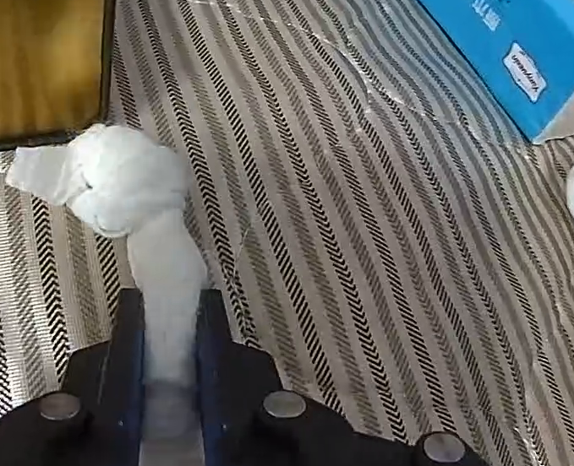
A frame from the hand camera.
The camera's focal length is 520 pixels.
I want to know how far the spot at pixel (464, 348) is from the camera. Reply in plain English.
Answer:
From the lens, the spot at pixel (464, 348) is about 151 mm away.
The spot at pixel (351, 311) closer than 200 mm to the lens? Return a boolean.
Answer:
True
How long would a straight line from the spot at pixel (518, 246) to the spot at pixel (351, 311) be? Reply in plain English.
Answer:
The spot at pixel (518, 246) and the spot at pixel (351, 311) sit about 77 mm from each other.
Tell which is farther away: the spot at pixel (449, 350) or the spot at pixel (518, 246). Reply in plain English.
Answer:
Comparing how far the spot at pixel (449, 350) and the spot at pixel (518, 246) are from the camera, the farther is the spot at pixel (518, 246).
